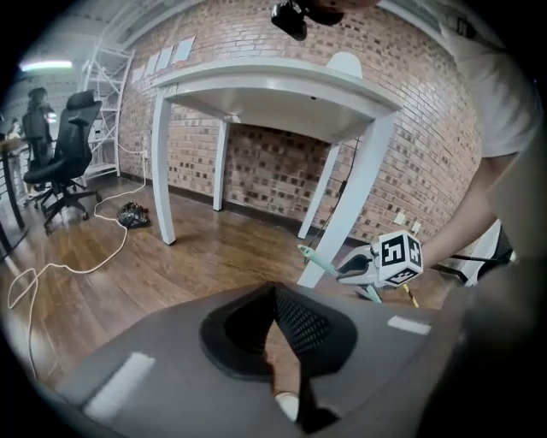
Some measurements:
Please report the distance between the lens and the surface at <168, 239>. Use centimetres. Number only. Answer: 57.6
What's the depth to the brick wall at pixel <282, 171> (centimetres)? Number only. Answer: 87.9
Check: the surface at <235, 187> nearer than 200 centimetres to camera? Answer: yep
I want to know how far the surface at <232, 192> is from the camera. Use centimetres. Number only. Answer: 102.0
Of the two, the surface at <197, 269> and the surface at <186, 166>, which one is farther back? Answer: surface at <186, 166>
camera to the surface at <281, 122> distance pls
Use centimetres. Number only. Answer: 58.1
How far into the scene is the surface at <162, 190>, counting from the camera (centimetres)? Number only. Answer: 46.6
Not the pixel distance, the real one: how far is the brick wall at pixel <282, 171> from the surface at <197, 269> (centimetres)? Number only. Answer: 79.1
